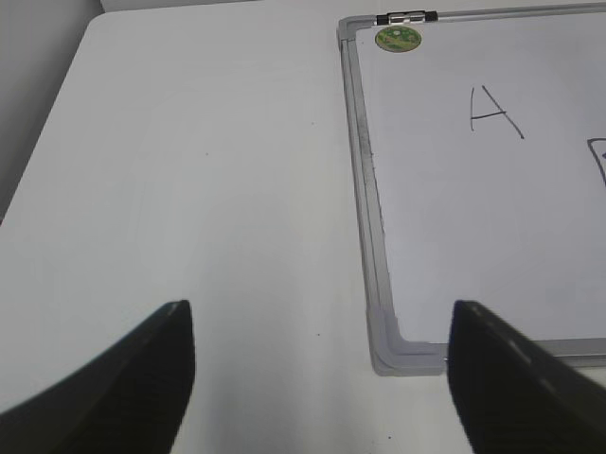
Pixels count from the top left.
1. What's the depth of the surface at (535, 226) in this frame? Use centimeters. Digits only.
40.7
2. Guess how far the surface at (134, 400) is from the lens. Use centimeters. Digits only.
8.6
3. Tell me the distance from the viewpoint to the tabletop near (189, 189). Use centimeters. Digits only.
46.3
